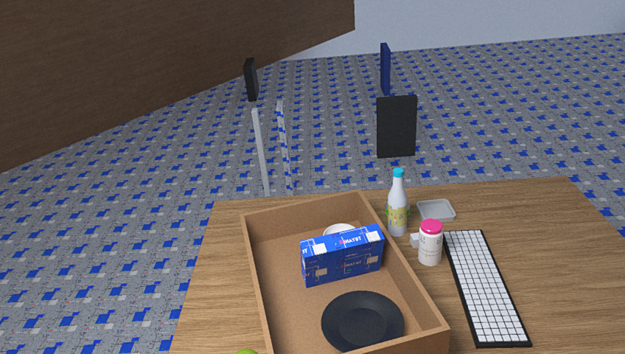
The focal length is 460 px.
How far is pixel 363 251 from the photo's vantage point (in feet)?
4.09

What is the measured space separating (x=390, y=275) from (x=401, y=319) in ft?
0.58

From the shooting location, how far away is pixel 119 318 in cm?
223.0

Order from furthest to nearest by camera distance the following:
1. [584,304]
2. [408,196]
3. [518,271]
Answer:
[408,196] → [518,271] → [584,304]

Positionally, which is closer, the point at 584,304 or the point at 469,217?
the point at 584,304

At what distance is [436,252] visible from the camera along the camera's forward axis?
4.296ft

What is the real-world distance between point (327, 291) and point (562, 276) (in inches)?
25.74

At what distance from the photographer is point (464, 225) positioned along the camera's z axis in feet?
4.88

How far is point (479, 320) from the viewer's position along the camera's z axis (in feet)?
3.76

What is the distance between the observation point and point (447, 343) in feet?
3.37

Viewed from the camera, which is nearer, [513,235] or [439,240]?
[439,240]

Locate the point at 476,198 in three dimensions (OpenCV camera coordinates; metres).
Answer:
(0.578, 0.074, 1.610)

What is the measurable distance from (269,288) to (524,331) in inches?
26.49

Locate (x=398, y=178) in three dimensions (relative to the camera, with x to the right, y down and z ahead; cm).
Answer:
(25.7, 0.3, 136.8)

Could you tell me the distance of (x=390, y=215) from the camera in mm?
1439

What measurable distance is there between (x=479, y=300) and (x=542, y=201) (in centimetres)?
55.7

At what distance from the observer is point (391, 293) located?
125.9 cm
